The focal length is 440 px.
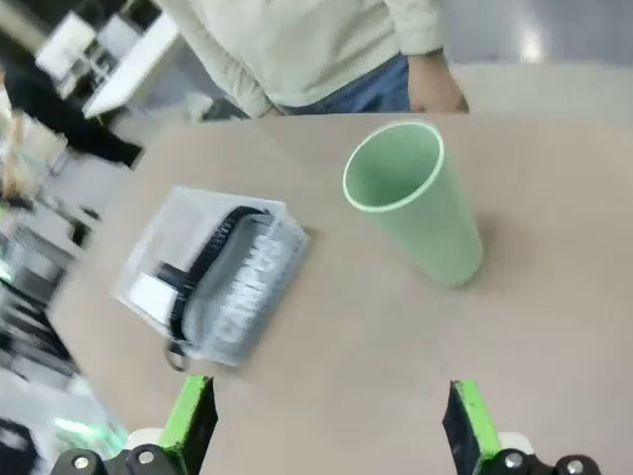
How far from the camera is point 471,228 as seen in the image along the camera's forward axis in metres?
0.384

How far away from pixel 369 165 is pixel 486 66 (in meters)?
1.556

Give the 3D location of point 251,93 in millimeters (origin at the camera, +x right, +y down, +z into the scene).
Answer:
(-127, -286, 833)

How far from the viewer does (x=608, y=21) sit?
4.343 feet

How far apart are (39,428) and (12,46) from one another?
18.205ft

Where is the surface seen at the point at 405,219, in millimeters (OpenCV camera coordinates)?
(68, -14, 330)

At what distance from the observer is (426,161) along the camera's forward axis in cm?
37.7

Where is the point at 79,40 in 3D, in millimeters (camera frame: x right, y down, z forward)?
(-2670, -2263, 4161)

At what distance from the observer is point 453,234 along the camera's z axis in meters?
0.358

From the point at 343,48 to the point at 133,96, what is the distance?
132.0 centimetres

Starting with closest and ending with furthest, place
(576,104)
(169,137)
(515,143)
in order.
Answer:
(515,143), (169,137), (576,104)

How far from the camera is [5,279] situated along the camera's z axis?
1.759 metres

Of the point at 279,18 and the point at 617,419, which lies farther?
the point at 279,18

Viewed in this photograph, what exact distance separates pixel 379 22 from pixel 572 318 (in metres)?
0.525

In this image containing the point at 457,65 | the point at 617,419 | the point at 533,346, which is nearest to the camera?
the point at 617,419

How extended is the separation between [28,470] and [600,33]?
3.194 m

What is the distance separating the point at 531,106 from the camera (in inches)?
56.17

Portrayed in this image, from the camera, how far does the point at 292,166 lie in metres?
0.688

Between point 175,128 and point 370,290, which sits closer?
point 370,290

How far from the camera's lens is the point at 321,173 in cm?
63.8

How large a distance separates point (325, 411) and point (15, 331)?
7.836 feet

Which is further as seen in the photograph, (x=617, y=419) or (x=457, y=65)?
(x=457, y=65)

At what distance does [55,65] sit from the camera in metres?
3.993
